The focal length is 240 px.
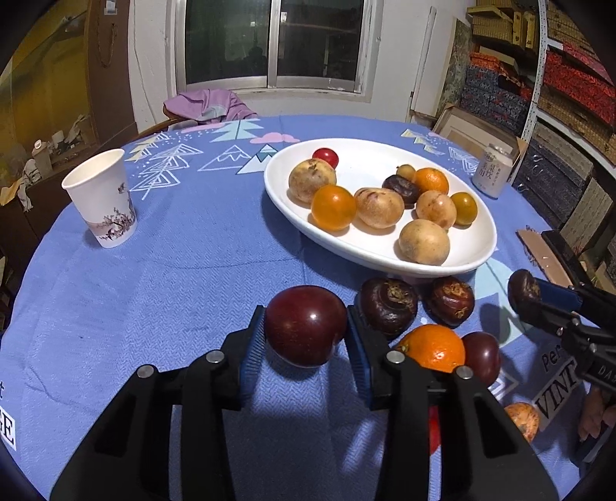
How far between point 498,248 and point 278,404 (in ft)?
0.965

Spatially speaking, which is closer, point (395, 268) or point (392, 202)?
point (395, 268)

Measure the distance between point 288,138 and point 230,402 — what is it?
16.39 inches

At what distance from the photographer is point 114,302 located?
0.464 feet

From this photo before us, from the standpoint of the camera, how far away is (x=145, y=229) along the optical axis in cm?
20.6

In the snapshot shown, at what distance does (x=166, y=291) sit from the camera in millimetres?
158

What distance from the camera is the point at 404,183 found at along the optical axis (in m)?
0.238

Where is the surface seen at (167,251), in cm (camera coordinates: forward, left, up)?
(18.7, 12.2, 0.3)

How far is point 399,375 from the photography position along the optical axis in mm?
67

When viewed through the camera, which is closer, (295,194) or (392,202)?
(392,202)

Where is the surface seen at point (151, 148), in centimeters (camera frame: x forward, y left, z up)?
(36.0, 30.0, 20.6)

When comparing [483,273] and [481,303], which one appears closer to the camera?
[481,303]

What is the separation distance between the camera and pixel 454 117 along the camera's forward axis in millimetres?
1087

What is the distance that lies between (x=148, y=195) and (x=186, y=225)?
104 mm

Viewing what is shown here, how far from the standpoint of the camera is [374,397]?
0.063 m

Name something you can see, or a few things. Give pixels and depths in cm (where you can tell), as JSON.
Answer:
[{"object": "paper cup", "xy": [102, 197]}, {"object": "dark red plum", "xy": [305, 326], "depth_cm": 9.6}, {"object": "blue table", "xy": [173, 278], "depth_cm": 16.7}]

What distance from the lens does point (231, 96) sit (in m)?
0.820

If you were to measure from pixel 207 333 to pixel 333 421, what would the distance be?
9.5 centimetres
